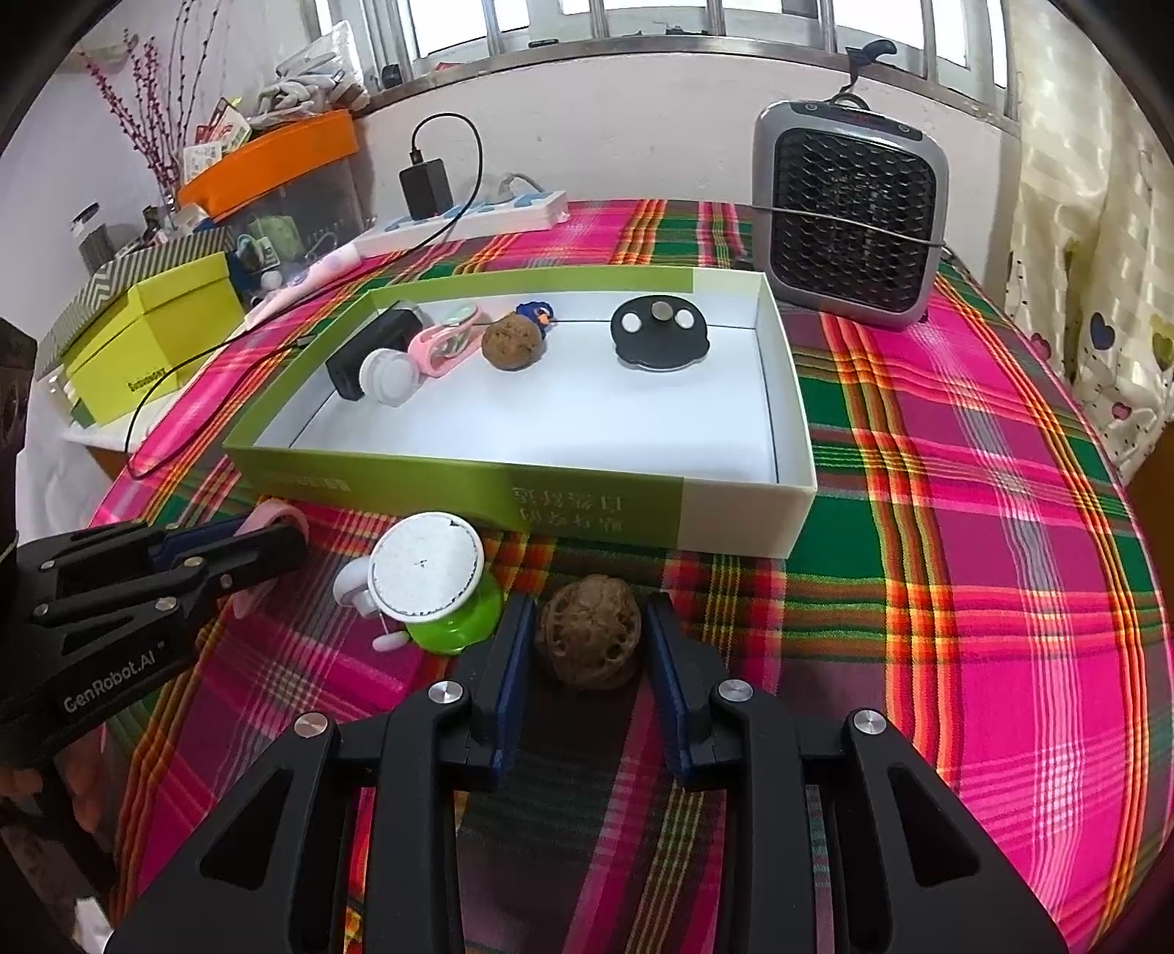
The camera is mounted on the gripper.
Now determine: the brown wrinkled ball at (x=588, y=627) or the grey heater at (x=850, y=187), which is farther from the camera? The grey heater, it's more distant.
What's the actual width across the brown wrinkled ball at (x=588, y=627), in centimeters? Something like 2.5 centimeters.
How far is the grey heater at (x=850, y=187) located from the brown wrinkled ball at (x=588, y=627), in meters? approx 0.246 meters
